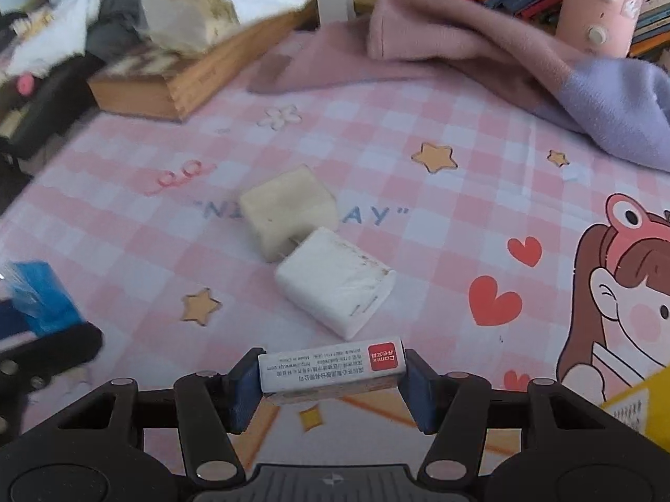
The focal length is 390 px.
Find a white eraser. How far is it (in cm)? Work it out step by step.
Position in the image: (331, 370)
Edges: (329, 345), (336, 397)
Span in pixels = √((336 - 329)² + (397 - 345)²) = 52 px
Actual span ≈ 1.8 cm
Distance from the camera = focal length · actual span / span in pixels = 390 · 1.8 / 52 = 13.5 cm
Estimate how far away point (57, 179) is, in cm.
32.9
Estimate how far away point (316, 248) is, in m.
0.216
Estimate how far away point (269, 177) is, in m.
0.288
